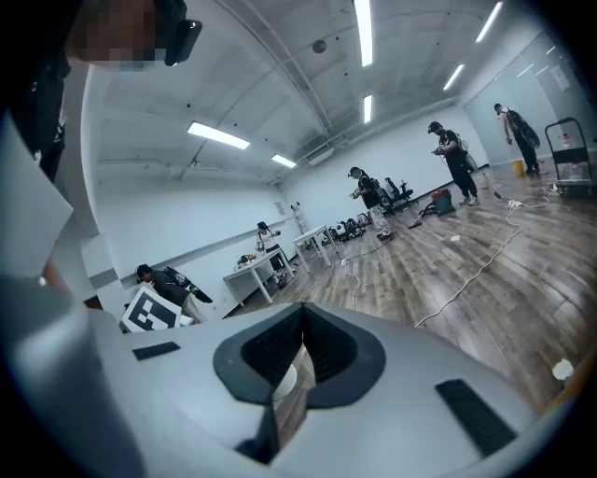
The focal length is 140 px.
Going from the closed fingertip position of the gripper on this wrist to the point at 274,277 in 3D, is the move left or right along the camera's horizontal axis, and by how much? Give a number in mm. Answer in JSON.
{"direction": "left", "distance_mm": 587}

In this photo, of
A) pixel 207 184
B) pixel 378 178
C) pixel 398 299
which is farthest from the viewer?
pixel 378 178

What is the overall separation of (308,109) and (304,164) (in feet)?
8.466

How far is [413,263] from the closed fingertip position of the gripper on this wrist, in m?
1.871

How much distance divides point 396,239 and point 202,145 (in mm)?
3852

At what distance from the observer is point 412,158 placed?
3.698 metres

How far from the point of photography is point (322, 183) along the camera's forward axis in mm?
5127

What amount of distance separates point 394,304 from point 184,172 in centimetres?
405.6

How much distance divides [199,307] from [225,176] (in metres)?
3.306

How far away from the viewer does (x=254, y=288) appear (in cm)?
323.0

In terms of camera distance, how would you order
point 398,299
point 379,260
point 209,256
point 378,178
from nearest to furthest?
1. point 398,299
2. point 379,260
3. point 209,256
4. point 378,178

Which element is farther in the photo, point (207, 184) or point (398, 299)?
point (207, 184)

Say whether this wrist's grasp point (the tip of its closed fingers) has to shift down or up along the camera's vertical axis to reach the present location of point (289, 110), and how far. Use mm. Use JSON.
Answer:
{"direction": "up", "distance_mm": 2861}

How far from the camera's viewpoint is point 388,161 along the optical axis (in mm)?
4056

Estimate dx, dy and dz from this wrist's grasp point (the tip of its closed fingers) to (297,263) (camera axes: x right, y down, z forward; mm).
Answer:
(-183, 858, 3980)

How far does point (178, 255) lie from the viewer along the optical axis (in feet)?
6.770

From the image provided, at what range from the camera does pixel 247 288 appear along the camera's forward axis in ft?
10.090

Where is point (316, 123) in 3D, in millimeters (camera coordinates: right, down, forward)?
(353, -2954, 3253)

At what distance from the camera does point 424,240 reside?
5.552 feet

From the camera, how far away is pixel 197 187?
2.774m

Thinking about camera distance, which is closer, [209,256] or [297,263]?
[209,256]

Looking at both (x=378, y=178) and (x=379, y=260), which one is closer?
(x=379, y=260)

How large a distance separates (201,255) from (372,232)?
3.964 m

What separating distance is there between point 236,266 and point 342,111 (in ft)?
17.057

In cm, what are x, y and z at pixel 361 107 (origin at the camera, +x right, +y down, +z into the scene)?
(182.1, -393.8, 338.2)

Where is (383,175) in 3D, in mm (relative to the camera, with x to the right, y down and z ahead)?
(2733, -1937, 4241)

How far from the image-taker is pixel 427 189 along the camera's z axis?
3.745 metres
